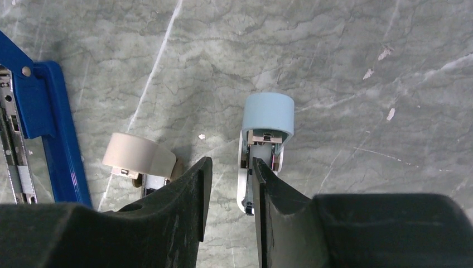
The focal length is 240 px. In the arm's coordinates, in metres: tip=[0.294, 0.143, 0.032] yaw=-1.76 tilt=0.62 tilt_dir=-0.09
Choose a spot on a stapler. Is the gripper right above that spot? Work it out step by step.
Stapler: at (35, 111)
Spot straight below the gripper: (235, 149)
Gap right in the image ≈ -0.125 m
Gap up in the image ≈ 0.031 m
Image right, in the arm's axes = (cos(yaw), sin(yaw)) = (cos(-1.76), sin(-1.76)) = (-0.188, -0.982)
Image up, in the arm's axes = (-sin(yaw), cos(yaw)) = (0.982, -0.188)
Move = gap right × image right + gap up × image up = -0.125 × (-0.188, -0.982) + 0.031 × (0.982, -0.188) = (0.054, 0.117) m
New position = tip + move = (0.294, 0.143) + (0.054, 0.117) = (0.348, 0.260) m
Length of the move = √(0.054² + 0.117²) = 0.129 m
Lined up (within 0.02 m)? 0.129 ≥ 0.02, so no
